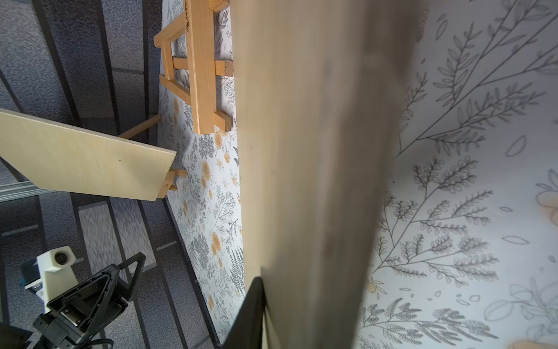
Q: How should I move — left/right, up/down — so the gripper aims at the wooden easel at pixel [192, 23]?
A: 0.122 m left / 0.141 m up
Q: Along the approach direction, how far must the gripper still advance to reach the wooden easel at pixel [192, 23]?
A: approx. 0.255 m
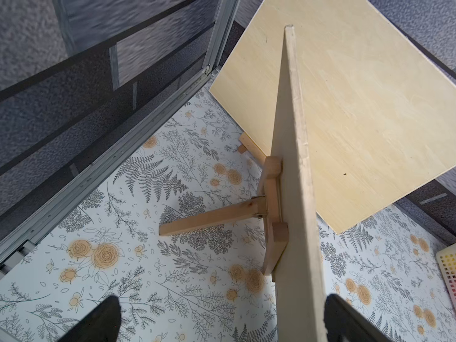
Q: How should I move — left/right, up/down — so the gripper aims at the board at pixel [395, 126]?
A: 0.315 m right / 0.007 m up
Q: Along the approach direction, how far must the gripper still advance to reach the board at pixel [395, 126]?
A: approx. 0.316 m
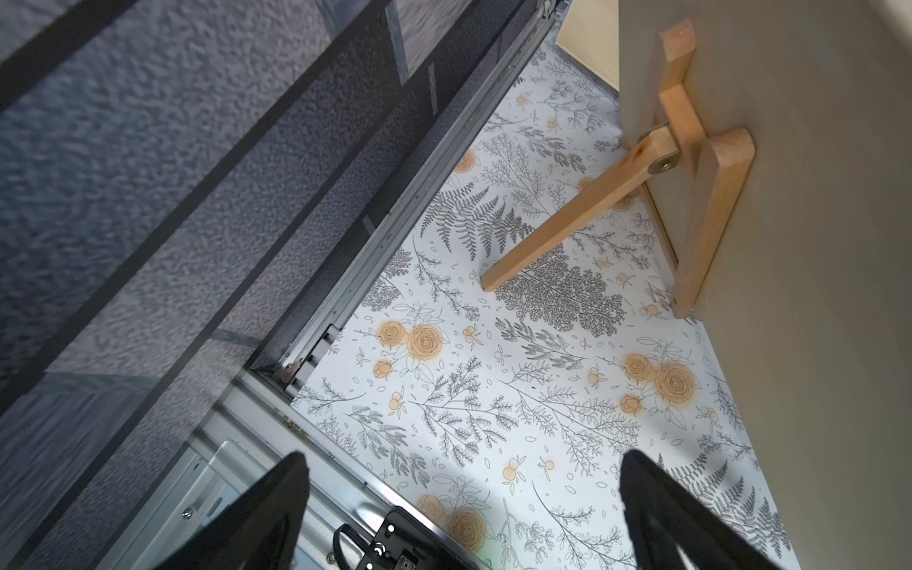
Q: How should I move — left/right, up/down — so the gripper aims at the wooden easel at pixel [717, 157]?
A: 0.123 m right / 0.069 m up
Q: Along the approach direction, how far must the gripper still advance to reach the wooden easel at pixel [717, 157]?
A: approx. 0.100 m
